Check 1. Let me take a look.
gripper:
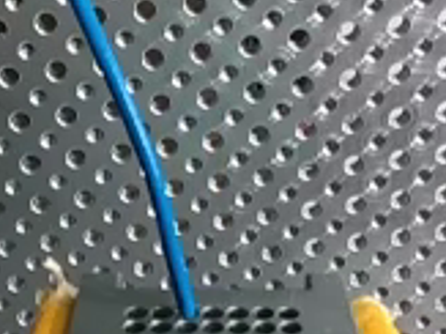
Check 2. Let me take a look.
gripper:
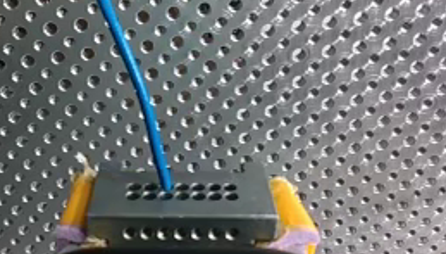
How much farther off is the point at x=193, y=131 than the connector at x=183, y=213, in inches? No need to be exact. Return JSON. {"estimate_in": 9}
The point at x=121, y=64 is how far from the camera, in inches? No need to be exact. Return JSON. {"estimate_in": 13}
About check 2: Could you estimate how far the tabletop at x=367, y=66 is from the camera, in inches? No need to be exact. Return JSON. {"estimate_in": 14}
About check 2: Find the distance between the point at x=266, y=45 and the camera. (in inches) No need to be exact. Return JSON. {"estimate_in": 14}
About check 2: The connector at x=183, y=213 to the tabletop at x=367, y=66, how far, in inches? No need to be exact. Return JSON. {"estimate_in": 10}
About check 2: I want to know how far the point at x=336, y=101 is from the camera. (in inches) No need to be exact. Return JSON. {"estimate_in": 15}
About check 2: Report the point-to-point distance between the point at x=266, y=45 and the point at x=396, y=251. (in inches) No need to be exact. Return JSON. {"estimate_in": 9}
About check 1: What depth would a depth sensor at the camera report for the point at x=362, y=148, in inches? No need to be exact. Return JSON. {"estimate_in": 14}
